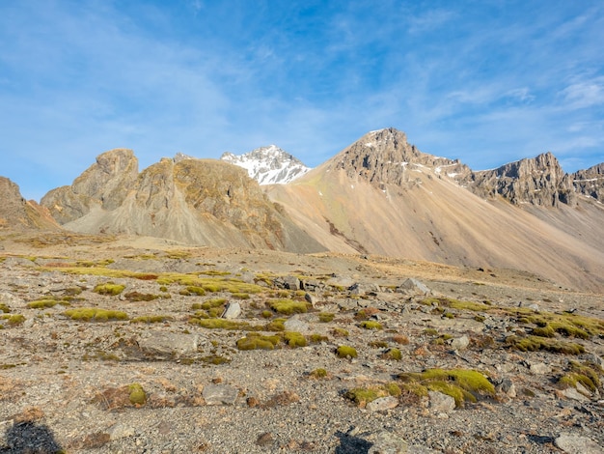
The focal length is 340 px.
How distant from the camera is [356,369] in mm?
24219

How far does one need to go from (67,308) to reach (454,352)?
3900cm

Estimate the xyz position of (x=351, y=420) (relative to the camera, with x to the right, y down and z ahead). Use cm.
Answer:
(239, 931, 1639)

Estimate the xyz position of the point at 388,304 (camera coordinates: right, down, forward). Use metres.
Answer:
(12.51, 11.25, 49.34)

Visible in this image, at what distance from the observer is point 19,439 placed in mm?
13531

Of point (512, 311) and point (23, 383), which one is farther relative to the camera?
point (512, 311)

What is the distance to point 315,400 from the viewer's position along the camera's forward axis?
18.6m

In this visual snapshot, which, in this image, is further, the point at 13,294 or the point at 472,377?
the point at 13,294

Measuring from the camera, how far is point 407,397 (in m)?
19.1

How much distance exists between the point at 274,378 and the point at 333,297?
34019 millimetres

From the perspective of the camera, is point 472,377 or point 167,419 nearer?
point 167,419

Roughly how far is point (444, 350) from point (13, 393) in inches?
1180

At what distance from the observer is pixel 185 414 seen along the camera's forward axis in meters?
16.4

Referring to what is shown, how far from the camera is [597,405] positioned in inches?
813

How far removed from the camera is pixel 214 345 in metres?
28.4

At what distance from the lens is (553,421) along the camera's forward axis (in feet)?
58.1

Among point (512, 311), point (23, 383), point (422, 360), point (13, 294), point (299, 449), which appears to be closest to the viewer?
point (299, 449)

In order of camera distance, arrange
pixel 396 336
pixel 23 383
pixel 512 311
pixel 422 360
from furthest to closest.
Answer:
pixel 512 311
pixel 396 336
pixel 422 360
pixel 23 383

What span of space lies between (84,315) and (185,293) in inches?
642

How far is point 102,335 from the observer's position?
28.5 m

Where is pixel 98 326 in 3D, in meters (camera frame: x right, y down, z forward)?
(-18.65, 9.08, 31.28)

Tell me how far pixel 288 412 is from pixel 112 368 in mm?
12611

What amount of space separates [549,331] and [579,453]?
30.2m
